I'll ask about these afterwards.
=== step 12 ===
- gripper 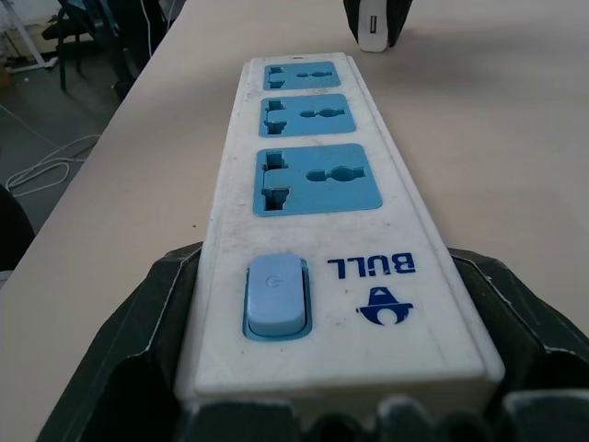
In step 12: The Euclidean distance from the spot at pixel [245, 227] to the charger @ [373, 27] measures 0.224 metres.
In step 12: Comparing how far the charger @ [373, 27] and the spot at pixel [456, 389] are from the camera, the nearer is the spot at pixel [456, 389].
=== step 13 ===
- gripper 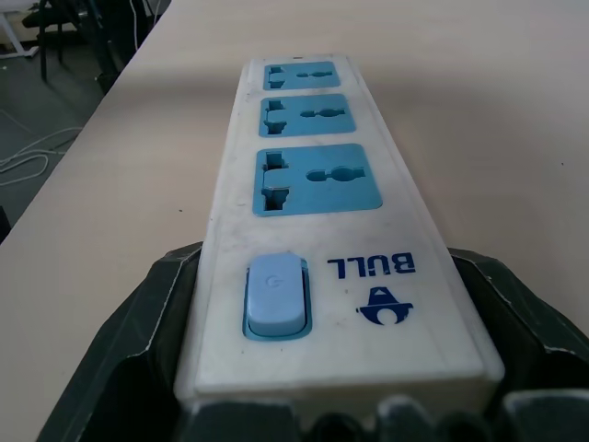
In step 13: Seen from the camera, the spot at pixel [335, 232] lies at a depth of 0.081 metres.
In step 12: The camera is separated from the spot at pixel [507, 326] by 0.063 metres.
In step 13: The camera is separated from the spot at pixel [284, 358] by 0.061 metres.
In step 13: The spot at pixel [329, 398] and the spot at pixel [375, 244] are 0.032 metres apart.
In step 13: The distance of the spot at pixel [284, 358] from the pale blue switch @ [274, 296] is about 0.011 metres.
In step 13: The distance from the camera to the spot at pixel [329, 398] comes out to 0.060 metres.
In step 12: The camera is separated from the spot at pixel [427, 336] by 0.063 metres.
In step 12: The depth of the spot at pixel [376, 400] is 0.061 metres.
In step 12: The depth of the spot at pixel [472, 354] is 0.061 metres.
